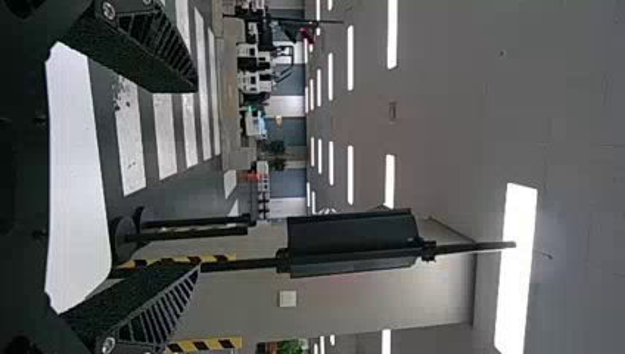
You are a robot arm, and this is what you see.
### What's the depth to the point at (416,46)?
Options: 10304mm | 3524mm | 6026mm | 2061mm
3524mm

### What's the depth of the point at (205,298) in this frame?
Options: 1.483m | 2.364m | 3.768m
2.364m

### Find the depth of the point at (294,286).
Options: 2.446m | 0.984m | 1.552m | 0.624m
2.446m

